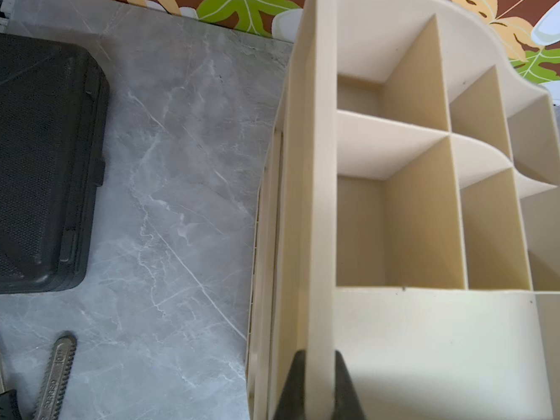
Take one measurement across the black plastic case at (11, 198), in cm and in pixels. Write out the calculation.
Physical span: about 22.9 cm
Opposite edges: (11, 35), (11, 292)
Span in the image = 292 - 35 = 257 px
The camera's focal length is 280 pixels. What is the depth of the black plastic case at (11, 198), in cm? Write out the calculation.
Depth = focal length * physical span / span in the image = 280 * 22.9 / 257 = 24.9 cm
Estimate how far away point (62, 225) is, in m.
0.257
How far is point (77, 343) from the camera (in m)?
0.286
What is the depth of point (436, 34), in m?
0.140
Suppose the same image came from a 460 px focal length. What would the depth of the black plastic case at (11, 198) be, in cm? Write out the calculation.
Depth = focal length * physical span / span in the image = 460 * 22.9 / 257 = 41.0 cm
